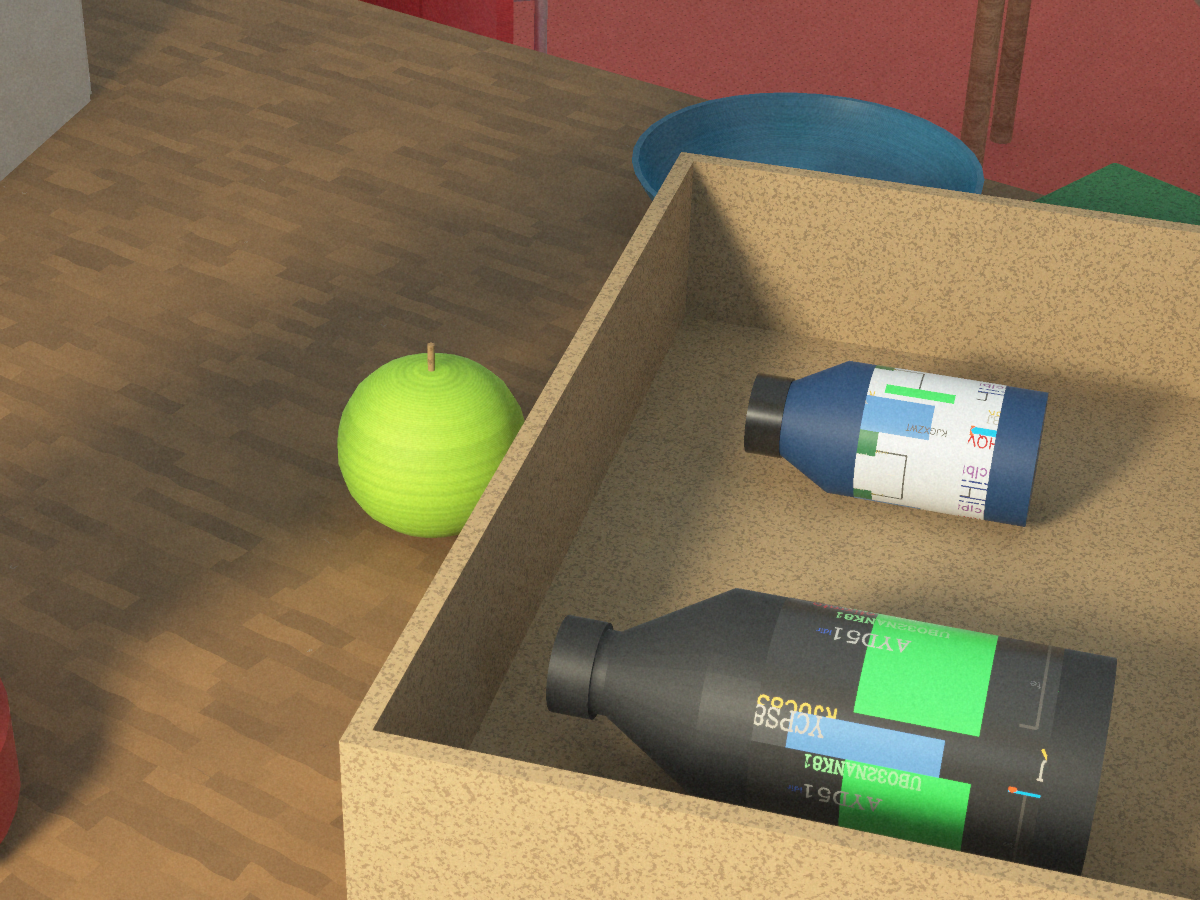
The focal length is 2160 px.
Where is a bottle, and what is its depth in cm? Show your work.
Location: (856, 720)
Opposite edges: (550, 662), (1101, 767)
Size in pixels = √((1101 − 550)² + (767 − 662)²) = 561 px
True size ≈ 16.3 cm
Distance from the camera = focal length × true size ÷ size in pixels = 2160 × 16.3 ÷ 561 = 62.8 cm
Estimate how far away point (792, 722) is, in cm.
61.1
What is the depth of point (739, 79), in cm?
287.9
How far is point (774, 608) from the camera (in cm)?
63.2
